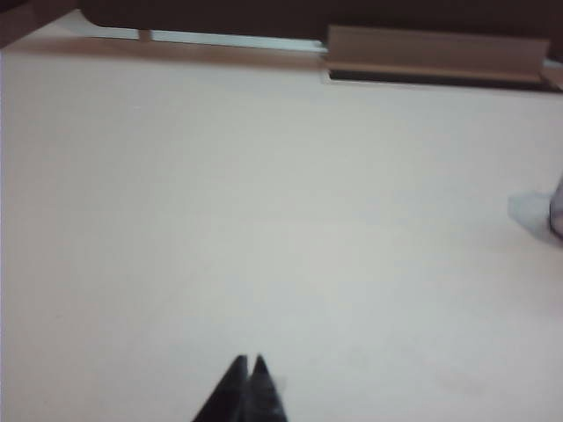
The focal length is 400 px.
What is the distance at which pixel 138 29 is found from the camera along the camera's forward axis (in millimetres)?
693

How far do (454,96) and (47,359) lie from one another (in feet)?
1.92

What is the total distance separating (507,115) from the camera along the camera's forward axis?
546mm

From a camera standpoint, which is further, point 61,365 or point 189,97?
point 189,97

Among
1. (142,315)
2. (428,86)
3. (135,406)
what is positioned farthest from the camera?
(428,86)

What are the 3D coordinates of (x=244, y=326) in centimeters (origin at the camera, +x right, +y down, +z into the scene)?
(-2.8, 7.2, 25.1)

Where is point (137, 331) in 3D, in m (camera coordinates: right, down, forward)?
(-0.092, 0.073, 0.243)

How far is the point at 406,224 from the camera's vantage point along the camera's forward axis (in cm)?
34.2

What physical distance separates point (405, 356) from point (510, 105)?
482 millimetres

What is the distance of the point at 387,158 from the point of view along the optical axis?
0.43 m

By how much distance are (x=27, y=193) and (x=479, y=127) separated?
19.75 inches

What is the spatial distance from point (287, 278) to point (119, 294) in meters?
0.11

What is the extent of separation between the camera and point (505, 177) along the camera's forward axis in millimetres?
416

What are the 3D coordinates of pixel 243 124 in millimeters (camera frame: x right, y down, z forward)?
(-55, -104, 474)

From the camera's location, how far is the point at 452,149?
1.500ft

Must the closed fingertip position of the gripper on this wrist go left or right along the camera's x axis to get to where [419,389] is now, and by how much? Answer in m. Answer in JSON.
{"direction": "right", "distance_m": 0.082}

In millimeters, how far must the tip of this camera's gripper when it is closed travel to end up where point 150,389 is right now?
149

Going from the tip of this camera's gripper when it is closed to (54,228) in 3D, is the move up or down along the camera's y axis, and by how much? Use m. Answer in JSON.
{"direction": "up", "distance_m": 0.026}

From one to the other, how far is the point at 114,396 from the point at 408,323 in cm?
17.9

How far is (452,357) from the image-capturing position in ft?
0.80

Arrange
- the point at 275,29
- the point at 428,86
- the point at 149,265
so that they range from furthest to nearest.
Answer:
1. the point at 275,29
2. the point at 428,86
3. the point at 149,265

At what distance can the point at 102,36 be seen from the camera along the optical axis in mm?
711

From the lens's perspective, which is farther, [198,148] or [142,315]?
[198,148]

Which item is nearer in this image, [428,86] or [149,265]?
[149,265]

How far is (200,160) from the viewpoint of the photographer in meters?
0.40

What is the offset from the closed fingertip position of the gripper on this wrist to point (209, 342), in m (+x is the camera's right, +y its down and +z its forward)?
(-0.038, 0.040, 0.145)
